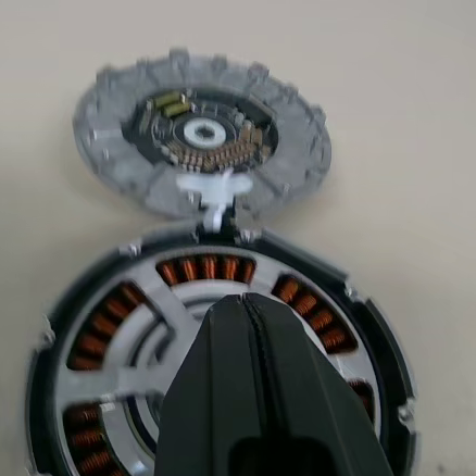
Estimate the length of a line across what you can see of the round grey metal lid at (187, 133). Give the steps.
True span ≈ 9.5 cm
Opposite edges: (74, 133), (327, 133)
Span in the image = 327 - 74 = 253 px
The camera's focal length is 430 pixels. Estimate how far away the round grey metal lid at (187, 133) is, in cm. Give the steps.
Depth = focal length * true span / span in the image = 430 * 9.5 / 253 = 16.1 cm
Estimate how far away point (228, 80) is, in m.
0.18
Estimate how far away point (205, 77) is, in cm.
17.6
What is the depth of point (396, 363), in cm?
11.2
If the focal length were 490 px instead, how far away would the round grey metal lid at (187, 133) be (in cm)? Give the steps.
Depth = focal length * true span / span in the image = 490 * 9.5 / 253 = 18.4 cm
